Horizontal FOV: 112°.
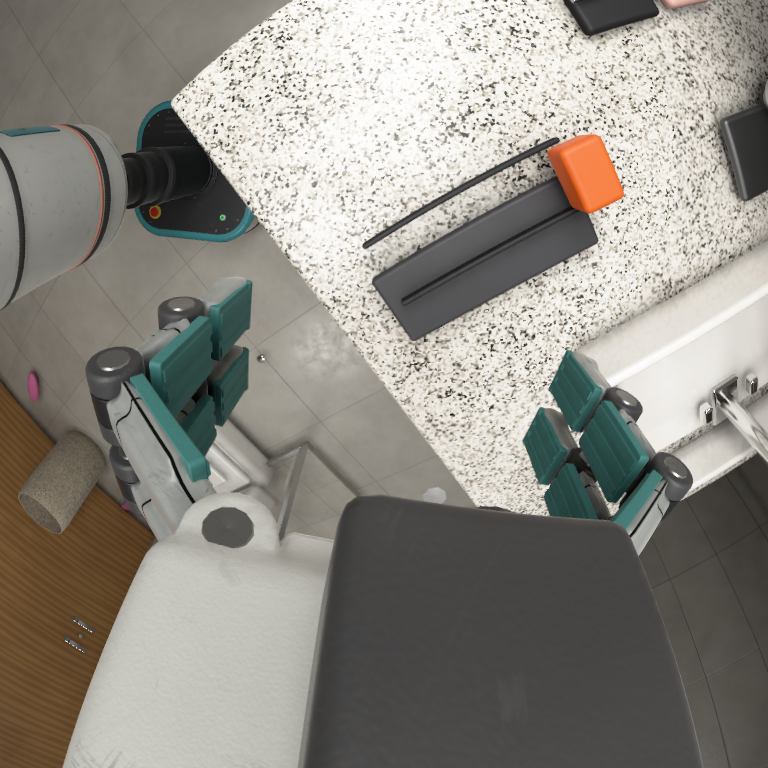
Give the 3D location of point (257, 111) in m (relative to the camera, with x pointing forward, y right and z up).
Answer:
(0.374, -0.151, 0.326)

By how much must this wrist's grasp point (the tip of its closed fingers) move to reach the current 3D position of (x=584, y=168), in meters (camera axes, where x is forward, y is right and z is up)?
(0.166, 0.193, 0.209)

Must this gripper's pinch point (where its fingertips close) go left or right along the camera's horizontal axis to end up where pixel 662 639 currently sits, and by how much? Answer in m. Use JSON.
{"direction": "right", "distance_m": 0.017}

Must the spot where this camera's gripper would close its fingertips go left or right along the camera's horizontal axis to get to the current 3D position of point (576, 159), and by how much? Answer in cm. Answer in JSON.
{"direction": "right", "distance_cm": 18.3}

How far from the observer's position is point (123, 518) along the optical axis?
2220 millimetres

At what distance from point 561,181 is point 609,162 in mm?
61

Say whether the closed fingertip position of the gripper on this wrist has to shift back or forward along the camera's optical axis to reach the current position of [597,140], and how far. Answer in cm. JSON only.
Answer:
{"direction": "forward", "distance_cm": 14.8}

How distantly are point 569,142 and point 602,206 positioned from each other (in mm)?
75

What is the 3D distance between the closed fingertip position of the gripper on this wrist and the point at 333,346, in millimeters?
1418

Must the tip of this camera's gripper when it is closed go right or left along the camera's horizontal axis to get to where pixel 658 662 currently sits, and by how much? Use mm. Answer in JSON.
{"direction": "right", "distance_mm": 16}

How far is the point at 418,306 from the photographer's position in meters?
0.478

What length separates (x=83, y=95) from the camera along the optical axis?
0.944m

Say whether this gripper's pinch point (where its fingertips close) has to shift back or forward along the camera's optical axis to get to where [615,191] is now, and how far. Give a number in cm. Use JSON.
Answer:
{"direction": "forward", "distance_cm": 17.4}

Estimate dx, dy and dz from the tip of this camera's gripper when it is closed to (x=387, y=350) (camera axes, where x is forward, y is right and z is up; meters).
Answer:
(0.395, -0.002, 0.040)

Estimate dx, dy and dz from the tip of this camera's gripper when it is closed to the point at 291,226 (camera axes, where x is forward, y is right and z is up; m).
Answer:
(0.305, -0.123, 0.191)

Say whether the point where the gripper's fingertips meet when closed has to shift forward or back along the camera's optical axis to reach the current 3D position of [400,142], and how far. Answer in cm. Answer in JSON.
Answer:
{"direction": "forward", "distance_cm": 24.6}

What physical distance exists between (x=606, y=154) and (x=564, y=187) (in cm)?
6.4

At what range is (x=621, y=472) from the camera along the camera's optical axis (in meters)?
0.096

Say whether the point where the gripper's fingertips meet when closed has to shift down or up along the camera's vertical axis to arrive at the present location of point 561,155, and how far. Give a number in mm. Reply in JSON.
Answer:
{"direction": "up", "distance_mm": 219}

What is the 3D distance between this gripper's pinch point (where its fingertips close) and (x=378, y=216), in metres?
0.356
